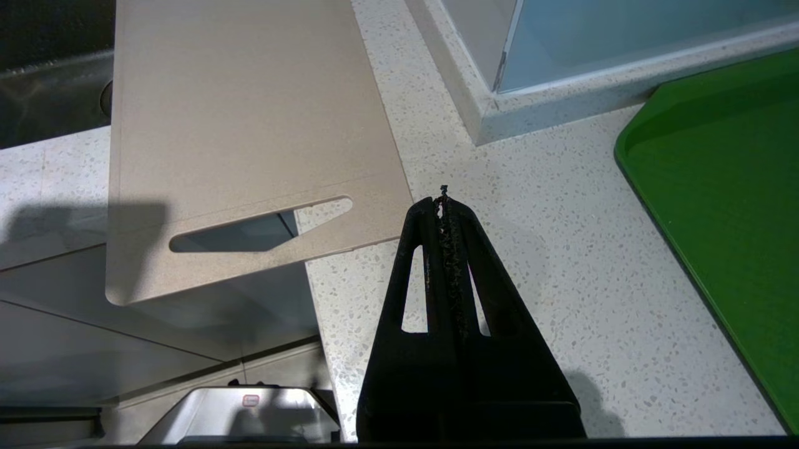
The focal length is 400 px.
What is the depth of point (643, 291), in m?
0.301
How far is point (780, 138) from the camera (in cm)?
36.1
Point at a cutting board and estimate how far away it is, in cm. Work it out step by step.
Location: (251, 131)
Endpoints: (111, 152), (396, 152)
Span in the image = 396 − 111 = 285 px
Physical span ≈ 24.8 cm
Depth = focal length × physical span / span in the image = 400 × 24.8 / 285 = 34.8 cm
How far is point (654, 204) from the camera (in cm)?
32.7
